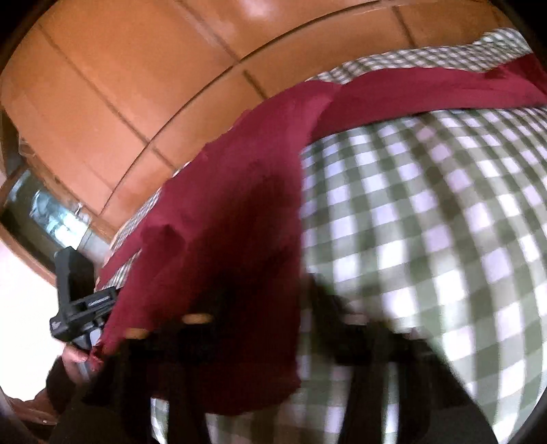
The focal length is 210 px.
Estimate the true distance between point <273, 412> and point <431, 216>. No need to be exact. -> about 0.14 meters
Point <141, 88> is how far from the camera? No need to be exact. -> about 0.40 meters
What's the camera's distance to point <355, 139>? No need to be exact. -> about 0.17 meters
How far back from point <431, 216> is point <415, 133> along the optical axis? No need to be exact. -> about 0.03 meters
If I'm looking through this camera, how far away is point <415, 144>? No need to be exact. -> about 0.13 meters
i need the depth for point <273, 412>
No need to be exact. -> about 0.08 meters
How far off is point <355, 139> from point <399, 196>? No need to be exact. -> about 0.08 meters
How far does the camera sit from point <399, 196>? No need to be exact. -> about 0.12 meters
